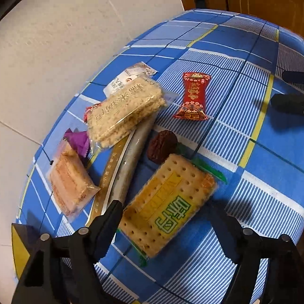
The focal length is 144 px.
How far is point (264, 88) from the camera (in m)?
0.137
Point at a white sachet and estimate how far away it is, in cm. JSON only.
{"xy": [128, 76], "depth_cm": 19.1}
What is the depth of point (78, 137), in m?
0.166
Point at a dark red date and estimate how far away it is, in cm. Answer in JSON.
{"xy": [162, 146], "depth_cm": 13.0}
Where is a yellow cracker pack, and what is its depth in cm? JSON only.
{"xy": [167, 206], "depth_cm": 11.1}
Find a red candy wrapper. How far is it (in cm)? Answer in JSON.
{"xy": [193, 96], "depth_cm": 14.1}
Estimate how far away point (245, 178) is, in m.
0.118
